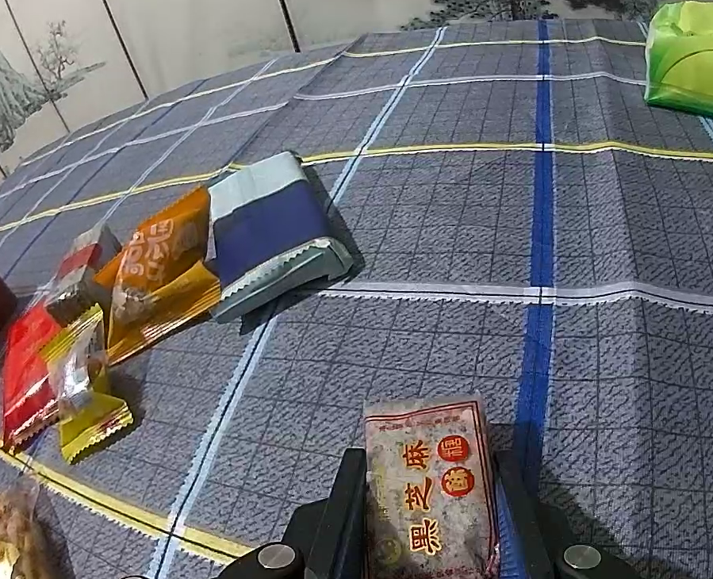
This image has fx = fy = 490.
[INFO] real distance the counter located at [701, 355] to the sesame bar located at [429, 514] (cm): 10.2
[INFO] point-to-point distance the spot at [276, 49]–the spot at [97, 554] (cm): 113.9
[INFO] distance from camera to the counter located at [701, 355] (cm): 12.6
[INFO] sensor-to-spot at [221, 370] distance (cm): 18.3
